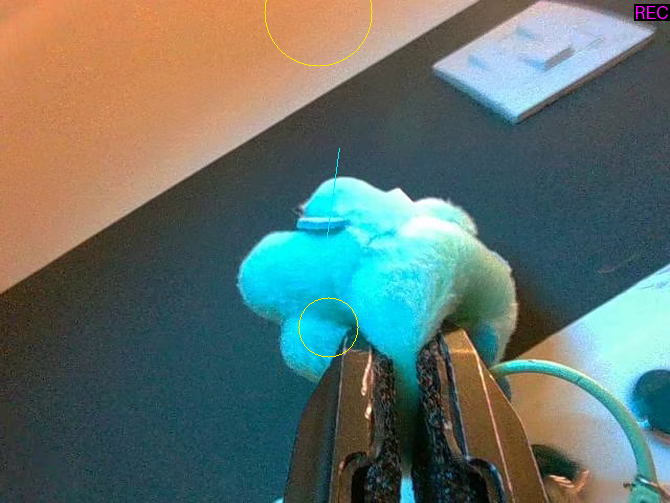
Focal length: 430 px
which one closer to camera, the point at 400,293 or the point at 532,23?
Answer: The point at 400,293.
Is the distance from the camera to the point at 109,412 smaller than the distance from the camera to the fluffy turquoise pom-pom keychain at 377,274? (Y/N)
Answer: N.
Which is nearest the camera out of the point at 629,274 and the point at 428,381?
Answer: The point at 428,381.
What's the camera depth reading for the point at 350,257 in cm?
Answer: 10 centimeters.
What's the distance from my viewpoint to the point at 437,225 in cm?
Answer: 10 centimeters.
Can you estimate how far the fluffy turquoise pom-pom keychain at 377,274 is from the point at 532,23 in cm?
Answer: 28 centimeters.
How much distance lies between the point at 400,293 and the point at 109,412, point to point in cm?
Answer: 21 centimeters.
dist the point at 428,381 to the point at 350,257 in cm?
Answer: 4 centimeters.
